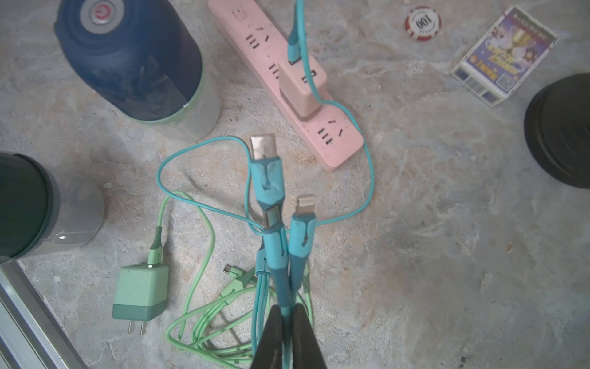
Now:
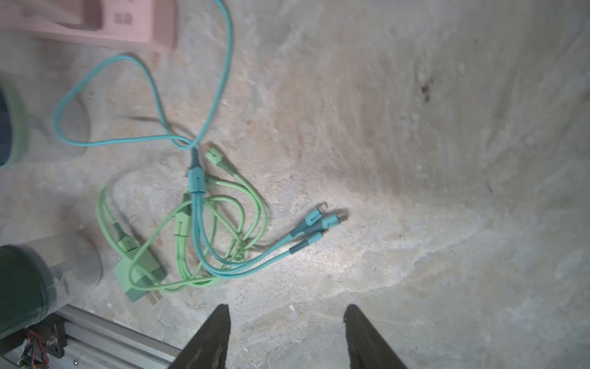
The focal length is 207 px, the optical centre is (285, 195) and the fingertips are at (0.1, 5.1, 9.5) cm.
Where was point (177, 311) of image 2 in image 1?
[140, 352]
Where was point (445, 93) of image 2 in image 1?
out of view
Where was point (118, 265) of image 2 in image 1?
[133, 272]
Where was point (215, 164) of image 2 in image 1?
[300, 274]
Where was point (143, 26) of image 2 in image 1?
[334, 155]
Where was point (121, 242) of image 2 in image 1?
[154, 251]
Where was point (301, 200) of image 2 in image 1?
[342, 356]
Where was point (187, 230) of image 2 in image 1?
[231, 299]
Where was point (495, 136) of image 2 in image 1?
out of view
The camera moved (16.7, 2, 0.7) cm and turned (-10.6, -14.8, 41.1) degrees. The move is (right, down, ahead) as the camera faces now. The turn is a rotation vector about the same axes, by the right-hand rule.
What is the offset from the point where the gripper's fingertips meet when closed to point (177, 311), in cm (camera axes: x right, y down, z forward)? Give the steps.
In image 1: (140, 352)
Lens distortion: small
Without the rotation = (140, 352) rotated by (10.6, 14.8, -41.1) degrees = (314, 321)
Disparity in x = 314 − 177 = 137 px
Pixels from centre = 314 − 285 = 29 px
Depth = (focal length × move right − pixels from centre × move ahead) ÷ disparity = (207 × 16.7 − 29 × 0.7) ÷ 137 = (3456.9 − 20.3) ÷ 137 = 3436.6 ÷ 137 = 25.1 cm
Right of the camera ≈ -13.1 cm
Down from the camera ≈ 13.1 cm
Offset = (right, down, depth) − fingertips = (-13.1, 13.1, 25.1) − (0.1, 5.1, 9.5) = (-13.2, 8.0, 15.6) cm
Is that point where the fingertips would close? no
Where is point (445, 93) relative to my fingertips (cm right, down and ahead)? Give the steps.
In image 1: out of view, so can't triangulate
Depth ≈ 14.5 cm
Right of the camera ≈ 11.2 cm
Down from the camera ≈ -6.7 cm
Offset = (right, down, depth) − fingertips = (11.2, -6.7, 14.5) − (0.1, 5.1, 9.5) = (11.1, -11.8, 5.0) cm
Is that point where the fingertips would close? no
